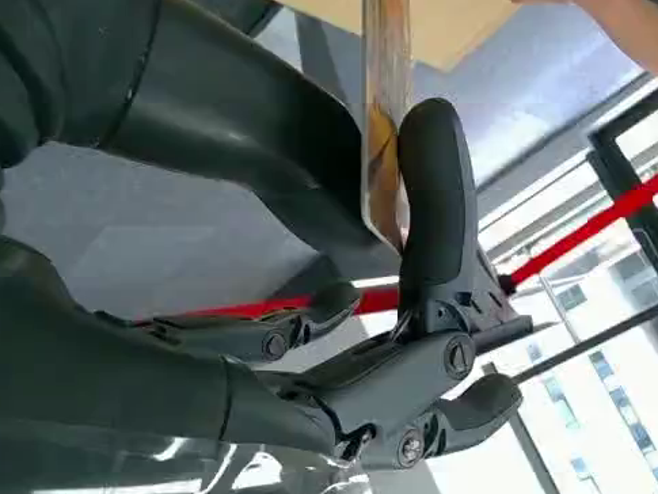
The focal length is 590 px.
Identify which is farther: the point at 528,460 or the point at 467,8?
the point at 528,460

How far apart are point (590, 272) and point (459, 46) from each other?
11.031 ft

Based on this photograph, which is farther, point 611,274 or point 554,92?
point 611,274

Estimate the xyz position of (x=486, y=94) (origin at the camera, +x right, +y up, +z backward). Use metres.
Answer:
(0.693, 0.672, -2.499)

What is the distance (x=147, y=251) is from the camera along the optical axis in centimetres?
258.6

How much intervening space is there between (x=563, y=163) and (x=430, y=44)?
3.104 meters

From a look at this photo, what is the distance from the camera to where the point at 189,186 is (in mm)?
2250

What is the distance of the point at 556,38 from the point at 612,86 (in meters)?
0.906

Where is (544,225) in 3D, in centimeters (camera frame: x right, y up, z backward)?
(162.1, 15.8, -422.7)

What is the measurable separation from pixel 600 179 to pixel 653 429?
5.092ft

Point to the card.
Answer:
(387, 71)

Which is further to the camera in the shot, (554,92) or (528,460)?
(528,460)

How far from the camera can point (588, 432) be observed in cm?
354.8

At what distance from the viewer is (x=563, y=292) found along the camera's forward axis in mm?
3743

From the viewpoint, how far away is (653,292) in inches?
129.90

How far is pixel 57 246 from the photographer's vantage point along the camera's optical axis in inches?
89.50

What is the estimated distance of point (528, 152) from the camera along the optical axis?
11.077ft

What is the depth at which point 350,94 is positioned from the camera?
58.31 inches
